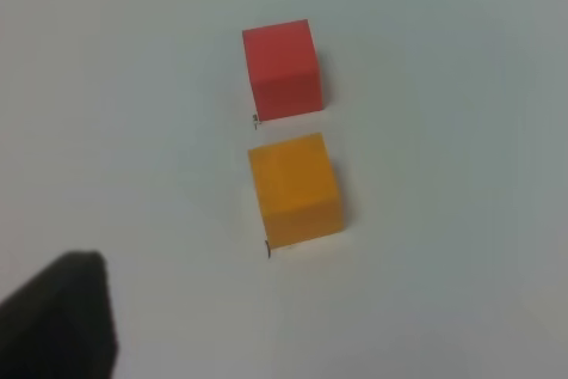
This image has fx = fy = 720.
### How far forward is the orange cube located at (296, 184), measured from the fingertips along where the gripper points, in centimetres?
22.7 centimetres along the approach axis.

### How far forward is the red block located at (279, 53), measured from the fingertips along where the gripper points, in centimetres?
30.1 centimetres along the approach axis.

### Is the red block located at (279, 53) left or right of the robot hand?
Should be left.

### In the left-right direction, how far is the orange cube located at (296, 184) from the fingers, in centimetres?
1.4 centimetres to the left.

